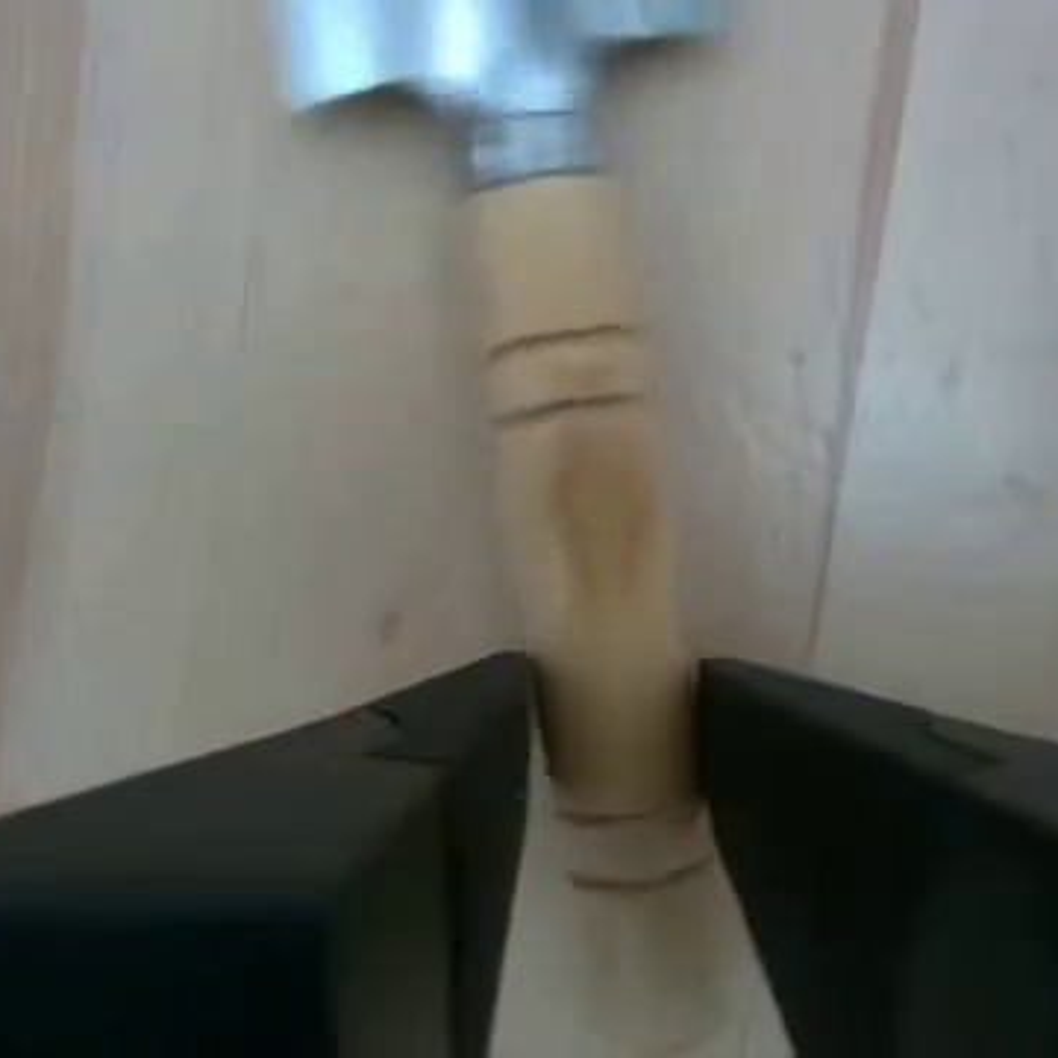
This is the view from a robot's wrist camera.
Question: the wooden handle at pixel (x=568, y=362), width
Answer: About 1.8 cm.

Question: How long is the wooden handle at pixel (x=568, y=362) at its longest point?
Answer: About 6.8 cm.

